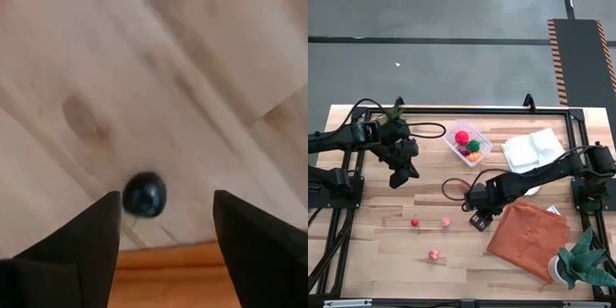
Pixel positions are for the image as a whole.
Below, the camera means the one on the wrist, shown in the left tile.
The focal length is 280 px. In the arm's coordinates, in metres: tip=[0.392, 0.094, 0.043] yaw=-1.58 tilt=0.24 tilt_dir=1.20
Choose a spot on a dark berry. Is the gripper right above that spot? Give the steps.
Dark berry: at (144, 196)
Where the gripper would land: (183, 164)
Offset right in the picture ≈ -0.019 m
Offset up in the picture ≈ -0.014 m
Picture right, in the arm's axes = (cos(yaw), sin(yaw)) = (cos(-1.58), sin(-1.58)) = (-0.009, -1.000)
Picture up, in the arm's axes = (-sin(yaw), cos(yaw)) = (1.000, -0.009)
Move = offset right · picture right + offset up · picture up = -0.019 · (-0.009, -1.000) + (-0.014) · (1.000, -0.009) = (-0.014, 0.019) m
New position = tip + move = (0.392, 0.094) + (-0.014, 0.019) = (0.378, 0.113) m
Distance to move = √((-0.014)² + 0.019²) = 0.024 m
Lined up (within 0.02 m)? 0.024 ≥ 0.02, so no
